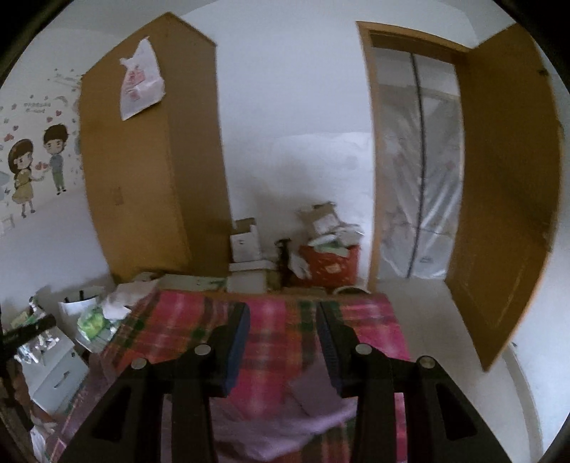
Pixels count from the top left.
Which one is closer to the lens, pixel x=310, y=287 or pixel x=161, y=245, in this image? Tell me briefly.
Answer: Closer: pixel x=161, y=245
Which has the larger depth value, pixel x=424, y=226 or pixel x=373, y=303? Tell me briefly.
Answer: Pixel x=424, y=226.
how far away is pixel x=389, y=197 from the camera in this shot
A rough figure will do. Tell me briefly.
Answer: 1.5 metres or so.
At what distance from the camera does pixel x=276, y=260 appear? A rough figure will do. Tell me briefly.
Answer: Its depth is about 1.5 metres.
What is the depth value of pixel x=445, y=188? A rough figure will do. Tell me briefly.
Answer: That's 1.3 metres.
Can you estimate how far pixel x=373, y=303 is from pixel x=424, y=226? A rough figure will do. Tell me briefly.
Answer: Approximately 1.4 metres.
